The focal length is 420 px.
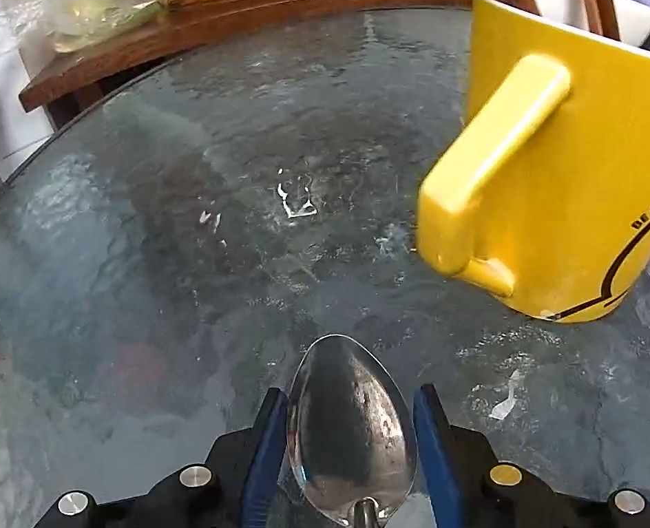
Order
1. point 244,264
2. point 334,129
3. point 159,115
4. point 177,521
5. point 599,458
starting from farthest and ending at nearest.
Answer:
point 159,115 > point 334,129 > point 244,264 > point 599,458 > point 177,521

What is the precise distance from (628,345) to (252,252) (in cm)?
16.3

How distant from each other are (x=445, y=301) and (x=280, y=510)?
3.77 inches

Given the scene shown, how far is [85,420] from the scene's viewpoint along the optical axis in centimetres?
14.0

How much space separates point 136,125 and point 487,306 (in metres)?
0.286

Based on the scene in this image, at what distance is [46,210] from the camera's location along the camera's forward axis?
24.3cm

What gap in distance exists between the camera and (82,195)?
0.245 m

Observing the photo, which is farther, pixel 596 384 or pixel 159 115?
pixel 159 115

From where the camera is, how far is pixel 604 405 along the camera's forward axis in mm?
117

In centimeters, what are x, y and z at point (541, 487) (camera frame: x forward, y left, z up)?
(6.6, -4.2, -4.3)

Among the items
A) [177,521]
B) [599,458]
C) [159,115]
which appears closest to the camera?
[177,521]

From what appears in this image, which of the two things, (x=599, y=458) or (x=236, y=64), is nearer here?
(x=599, y=458)

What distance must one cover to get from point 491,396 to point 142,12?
0.712 metres

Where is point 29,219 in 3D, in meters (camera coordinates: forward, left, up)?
(0.240, 0.205, 0.034)

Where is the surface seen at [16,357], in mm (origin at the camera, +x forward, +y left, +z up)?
(164, 153, -43)

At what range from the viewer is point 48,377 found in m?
0.155

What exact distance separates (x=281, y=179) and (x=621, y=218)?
165mm

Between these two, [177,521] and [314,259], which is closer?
[177,521]

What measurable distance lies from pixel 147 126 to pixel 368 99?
0.548ft

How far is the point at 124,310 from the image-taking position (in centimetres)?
17.4

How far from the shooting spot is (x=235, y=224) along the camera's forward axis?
201mm

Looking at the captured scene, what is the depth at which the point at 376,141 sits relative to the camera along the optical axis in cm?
23.5

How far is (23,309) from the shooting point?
0.606 feet
